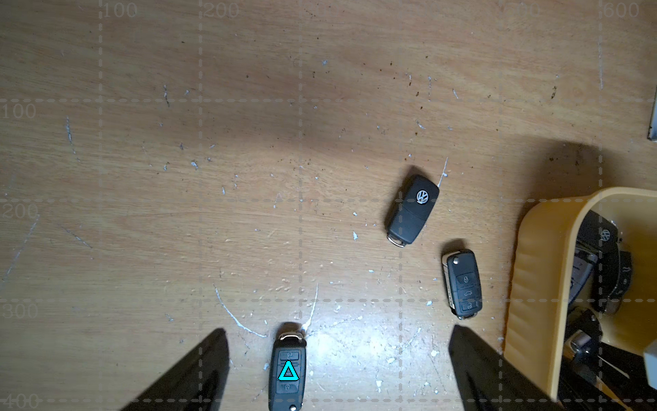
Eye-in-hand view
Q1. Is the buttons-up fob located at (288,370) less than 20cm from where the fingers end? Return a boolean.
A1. true

